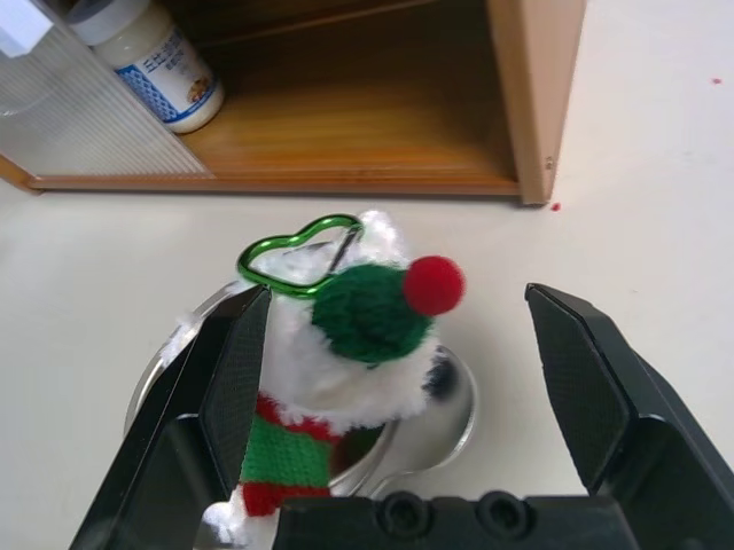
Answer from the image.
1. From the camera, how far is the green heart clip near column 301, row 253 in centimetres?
14.0 cm.
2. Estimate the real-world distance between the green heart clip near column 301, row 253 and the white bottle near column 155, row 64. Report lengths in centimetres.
23.6 cm.
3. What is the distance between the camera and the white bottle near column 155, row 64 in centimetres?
29.6 cm.
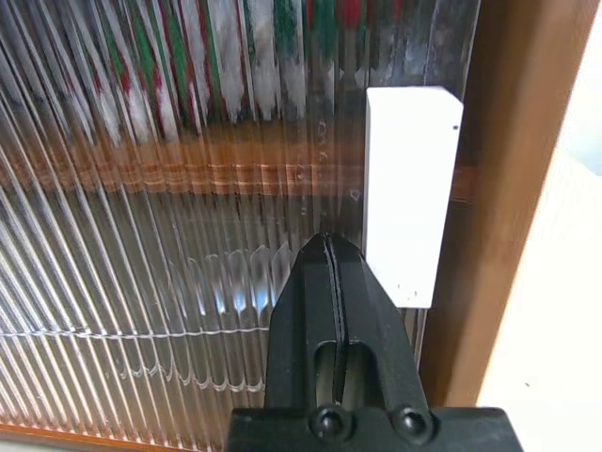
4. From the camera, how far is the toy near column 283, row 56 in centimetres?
8.5 cm.
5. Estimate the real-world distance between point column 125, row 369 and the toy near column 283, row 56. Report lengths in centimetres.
13.4 cm.
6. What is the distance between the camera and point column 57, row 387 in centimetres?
16.2 cm.
